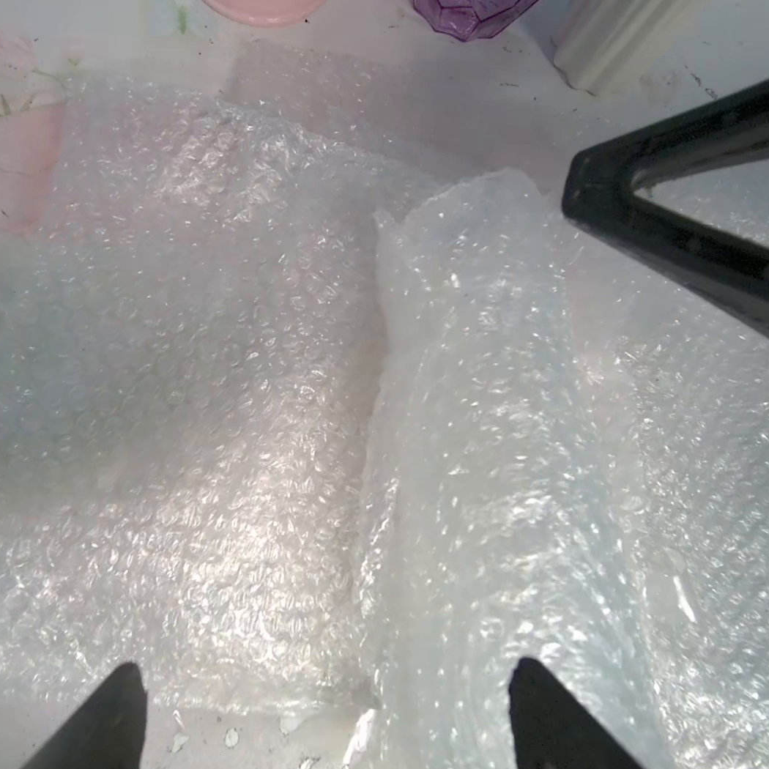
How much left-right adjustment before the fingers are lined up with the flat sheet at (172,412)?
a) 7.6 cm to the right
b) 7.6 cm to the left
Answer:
b
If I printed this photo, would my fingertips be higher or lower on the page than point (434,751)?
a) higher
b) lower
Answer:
a
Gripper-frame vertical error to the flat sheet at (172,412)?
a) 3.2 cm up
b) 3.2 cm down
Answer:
b
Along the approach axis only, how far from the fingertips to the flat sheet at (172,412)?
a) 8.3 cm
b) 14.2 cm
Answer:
b
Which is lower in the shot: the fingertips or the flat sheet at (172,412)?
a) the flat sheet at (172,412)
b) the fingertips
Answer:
b
